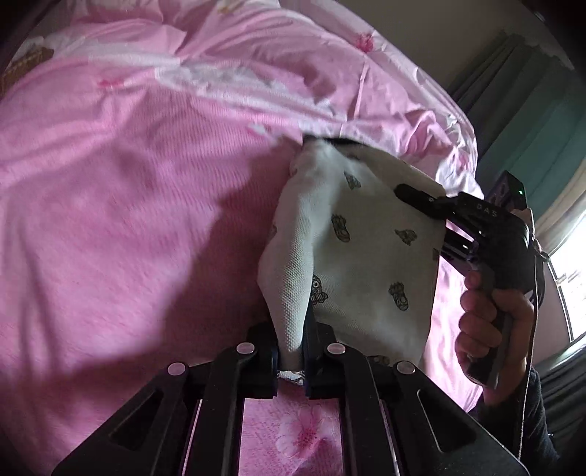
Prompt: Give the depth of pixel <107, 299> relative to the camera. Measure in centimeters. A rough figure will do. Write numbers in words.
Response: Eight centimetres

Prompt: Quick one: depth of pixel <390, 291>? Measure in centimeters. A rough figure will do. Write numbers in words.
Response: Fourteen centimetres

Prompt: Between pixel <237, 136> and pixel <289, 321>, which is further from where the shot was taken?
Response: Pixel <237, 136>

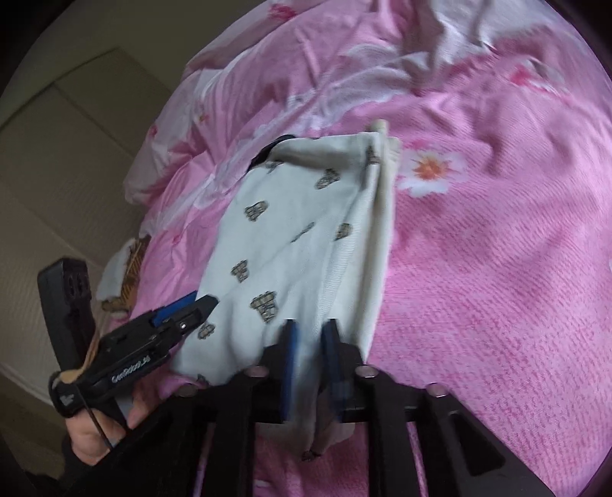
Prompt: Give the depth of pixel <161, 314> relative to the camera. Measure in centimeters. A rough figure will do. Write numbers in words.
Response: Twenty centimetres

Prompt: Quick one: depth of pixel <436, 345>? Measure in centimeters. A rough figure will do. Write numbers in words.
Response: Nine centimetres

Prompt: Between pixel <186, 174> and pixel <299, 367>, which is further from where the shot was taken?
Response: Pixel <186, 174>

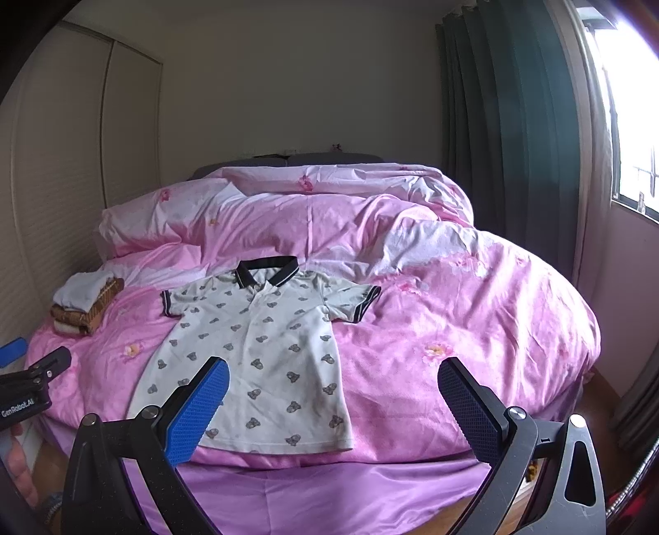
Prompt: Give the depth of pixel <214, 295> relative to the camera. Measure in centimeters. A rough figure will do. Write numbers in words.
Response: Fifty-eight centimetres

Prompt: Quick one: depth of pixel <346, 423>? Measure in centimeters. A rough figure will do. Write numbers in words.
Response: Thirty-two centimetres

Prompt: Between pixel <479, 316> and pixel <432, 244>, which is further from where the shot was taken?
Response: Pixel <432, 244>

